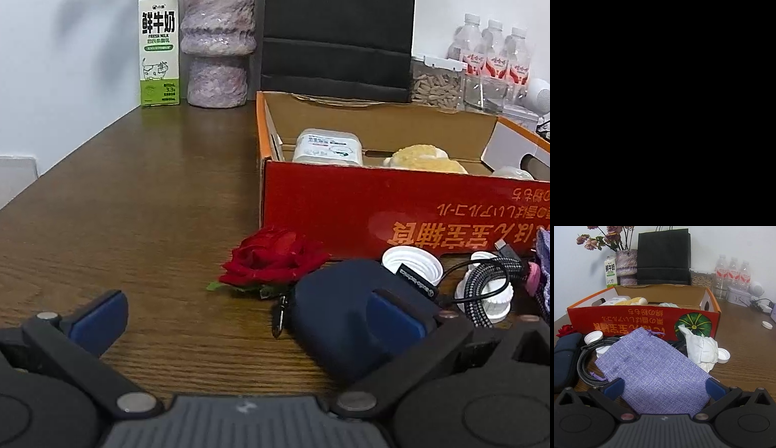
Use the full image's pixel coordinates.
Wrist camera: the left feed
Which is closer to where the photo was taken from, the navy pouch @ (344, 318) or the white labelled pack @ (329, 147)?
The navy pouch.
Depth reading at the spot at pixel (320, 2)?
Approximately 0.548 meters.
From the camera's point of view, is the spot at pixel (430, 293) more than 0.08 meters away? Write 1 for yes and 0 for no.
1
